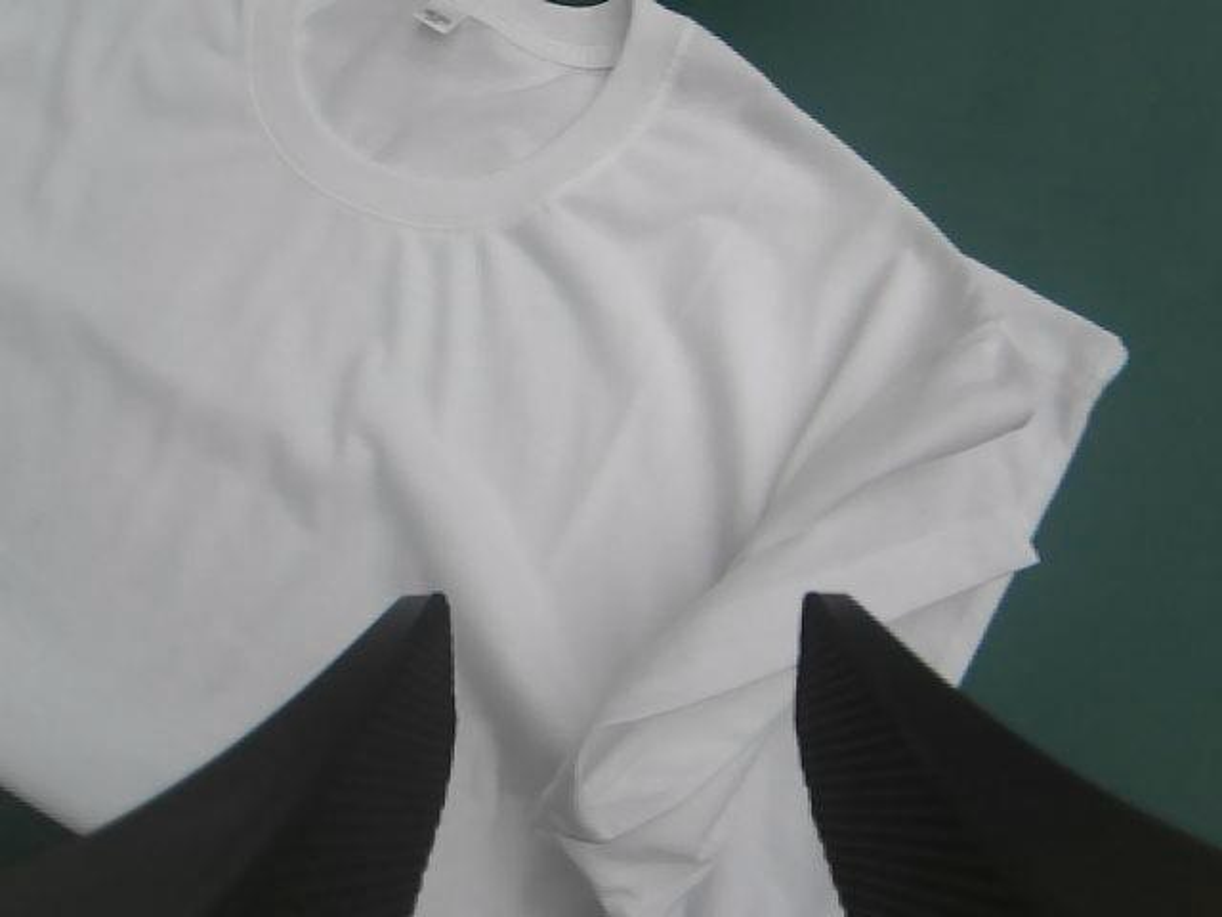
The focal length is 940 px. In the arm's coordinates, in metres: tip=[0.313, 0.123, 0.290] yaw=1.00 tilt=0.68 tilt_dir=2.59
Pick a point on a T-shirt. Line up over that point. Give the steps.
T-shirt: pixel (503, 306)
Where the gripper would land: (614, 701)
Offset right in the picture: about -0.044 m
Offset up in the picture: about 0.143 m
Picture right, in the arm's axes = (cos(yaw), sin(yaw)) = (cos(1.00), sin(1.00)) = (0.540, 0.841)
Picture up, in the arm's axes = (-sin(yaw), cos(yaw)) = (-0.841, 0.540)
Move = offset right * picture right + offset up * picture up = -0.044 * (0.540, 0.841) + 0.143 * (-0.841, 0.540) = (-0.144, 0.040) m
Target = tip + move = (0.313, 0.123) + (-0.144, 0.040) = (0.169, 0.163) m
Distance to move = sqrt((-0.144)^2 + 0.040^2) = 0.149 m
Already lined up (within 0.02 m)? 0.149 >= 0.02, so no
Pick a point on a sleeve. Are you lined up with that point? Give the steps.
Sleeve: pixel (948, 386)
Where the gripper would land: (614, 701)
Offset right in the picture: about 0.120 m
Offset up in the picture: about 0.113 m
Picture right, in the arm's axes = (cos(yaw), sin(yaw)) = (cos(1.00), sin(1.00)) = (0.540, 0.841)
Picture up, in the arm's axes = (-sin(yaw), cos(yaw)) = (-0.841, 0.540)
Move = offset right * picture right + offset up * picture up = 0.120 * (0.540, 0.841) + 0.113 * (-0.841, 0.540) = (-0.030, 0.162) m
Target = tip + move = (0.313, 0.123) + (-0.030, 0.162) = (0.283, 0.285) m
Distance to move = sqrt((-0.030)^2 + 0.162^2) = 0.165 m
Lined up (within 0.02 m)? 0.165 >= 0.02, so no
